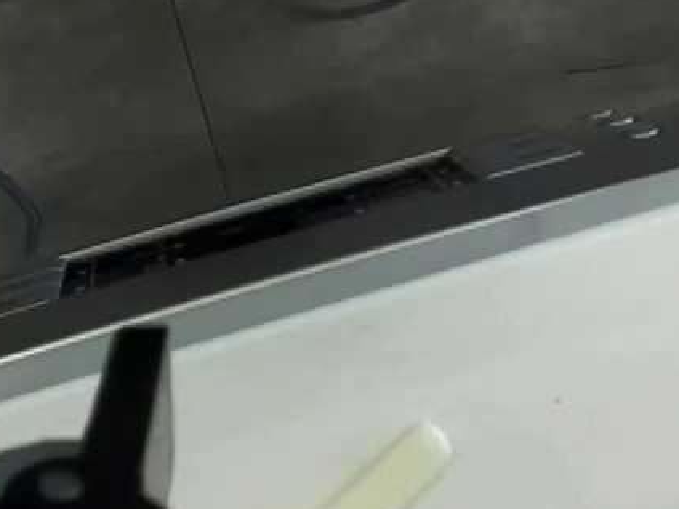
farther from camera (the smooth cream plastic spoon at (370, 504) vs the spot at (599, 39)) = the spot at (599, 39)
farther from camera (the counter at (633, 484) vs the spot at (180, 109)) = the spot at (180, 109)
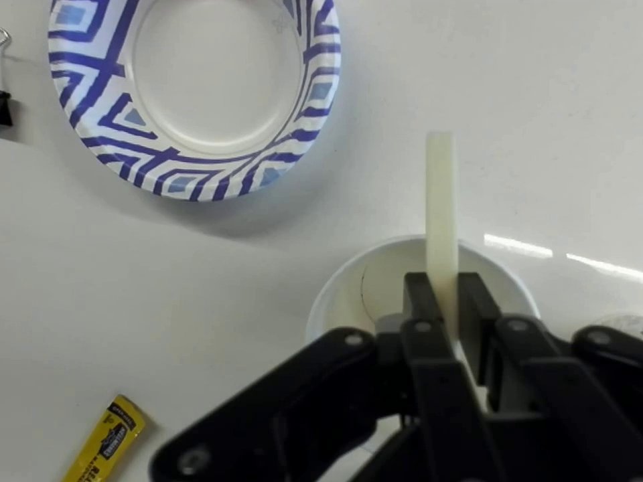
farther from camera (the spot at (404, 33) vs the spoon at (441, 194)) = the spot at (404, 33)
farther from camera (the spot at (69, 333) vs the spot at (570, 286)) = the spot at (69, 333)
